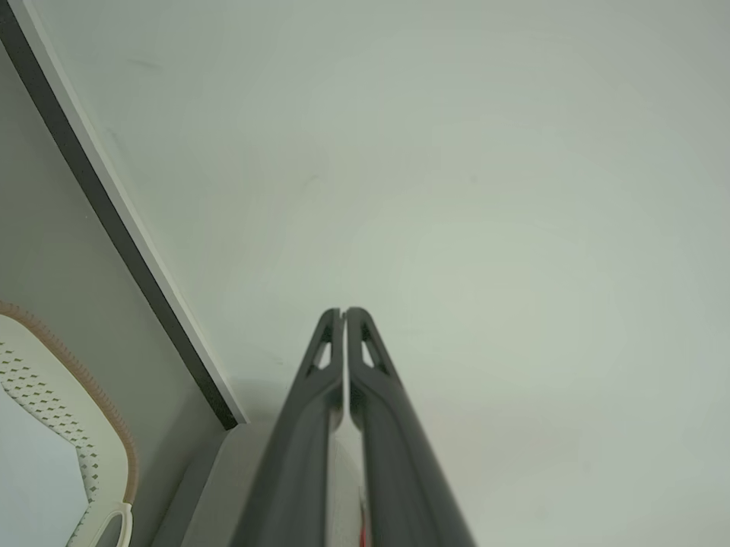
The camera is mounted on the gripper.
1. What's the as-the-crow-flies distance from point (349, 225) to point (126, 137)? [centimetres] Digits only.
36.8
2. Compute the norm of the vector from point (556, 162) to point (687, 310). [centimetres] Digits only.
38.4
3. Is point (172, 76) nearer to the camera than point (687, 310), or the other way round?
point (172, 76)
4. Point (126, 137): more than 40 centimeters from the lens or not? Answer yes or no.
Yes.
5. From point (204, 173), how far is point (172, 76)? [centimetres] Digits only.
13.7
